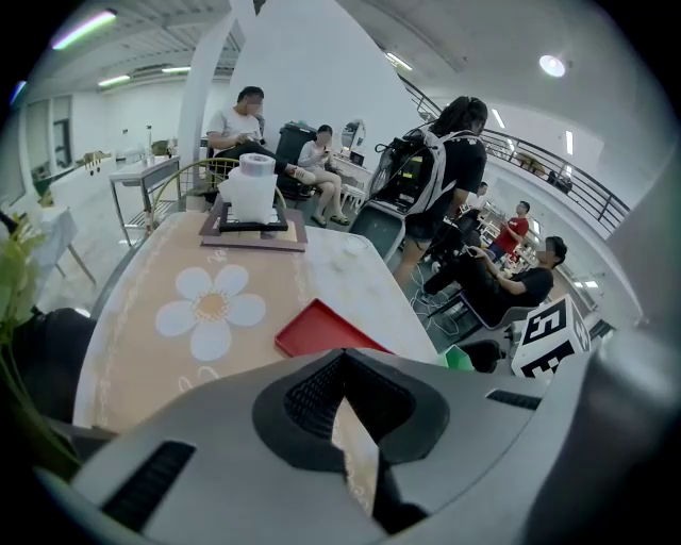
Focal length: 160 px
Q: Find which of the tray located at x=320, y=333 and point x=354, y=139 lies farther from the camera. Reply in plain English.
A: For the tray located at x=320, y=333 versus point x=354, y=139, the deeper object is point x=354, y=139.
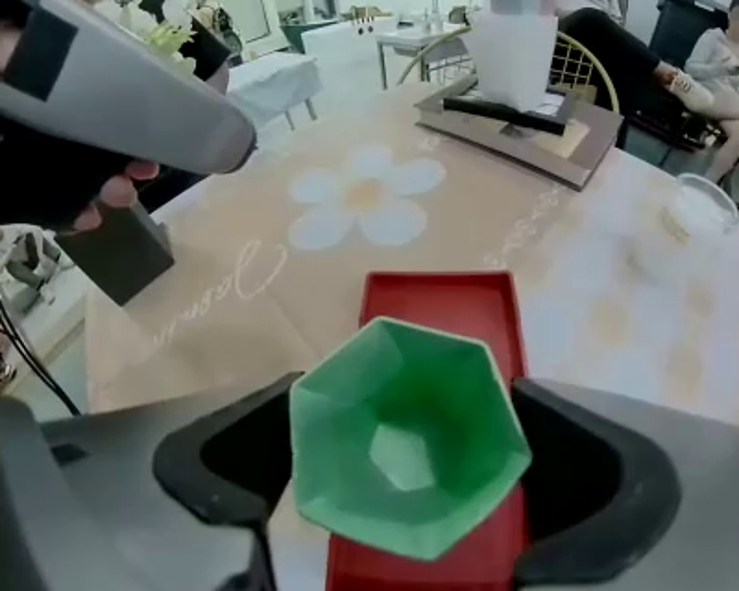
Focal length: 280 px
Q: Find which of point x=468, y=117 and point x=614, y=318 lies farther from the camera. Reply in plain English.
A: For point x=468, y=117 versus point x=614, y=318, the deeper object is point x=468, y=117.
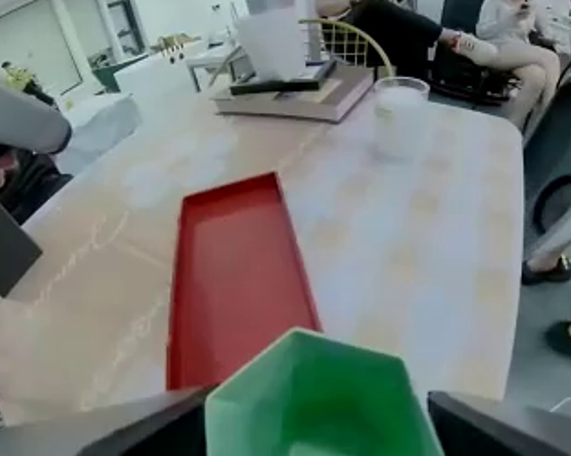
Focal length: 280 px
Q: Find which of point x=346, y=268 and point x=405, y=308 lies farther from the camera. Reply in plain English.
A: For point x=346, y=268 versus point x=405, y=308, the deeper object is point x=346, y=268.
